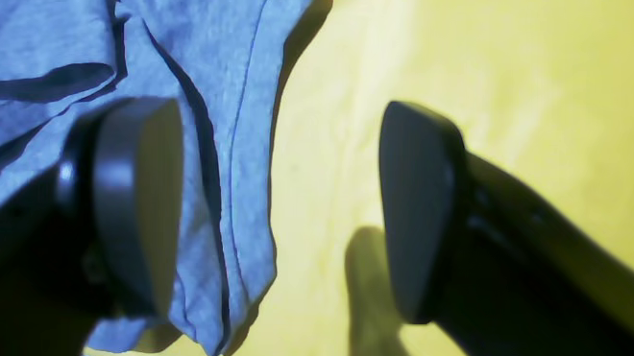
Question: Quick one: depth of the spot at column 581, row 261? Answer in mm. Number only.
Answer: 69

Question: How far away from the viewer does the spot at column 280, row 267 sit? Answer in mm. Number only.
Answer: 254

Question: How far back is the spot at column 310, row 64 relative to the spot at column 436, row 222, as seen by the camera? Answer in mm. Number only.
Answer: 170

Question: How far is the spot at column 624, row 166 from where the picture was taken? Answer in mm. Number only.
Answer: 245

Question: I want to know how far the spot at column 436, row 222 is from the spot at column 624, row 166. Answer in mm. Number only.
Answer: 197

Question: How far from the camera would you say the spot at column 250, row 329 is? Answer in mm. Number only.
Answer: 254

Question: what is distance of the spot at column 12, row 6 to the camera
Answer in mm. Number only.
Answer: 266

